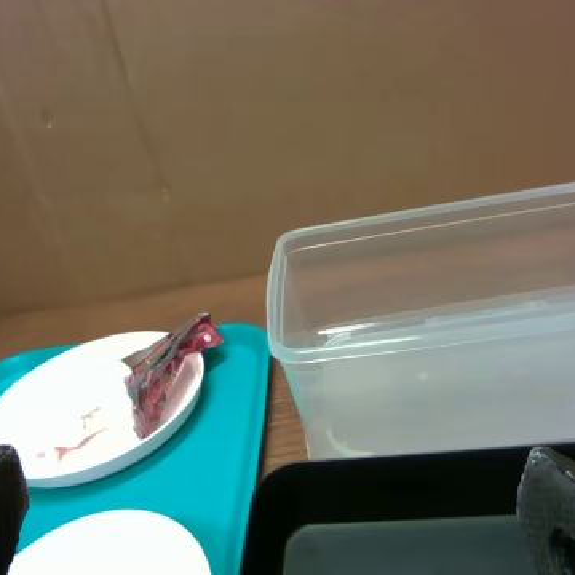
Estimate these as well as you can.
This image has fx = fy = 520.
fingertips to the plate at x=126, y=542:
215 millimetres.
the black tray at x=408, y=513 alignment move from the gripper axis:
76 millimetres to the right and 166 millimetres down.
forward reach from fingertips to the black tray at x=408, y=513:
139 millimetres.
